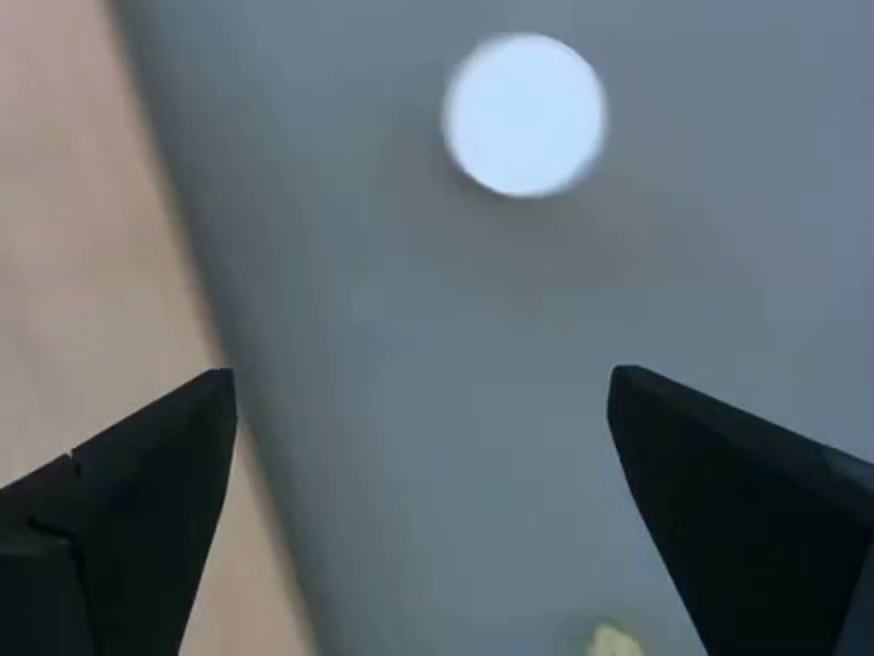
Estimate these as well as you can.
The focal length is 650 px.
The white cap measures 2 in across.
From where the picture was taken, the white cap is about 7 in away.
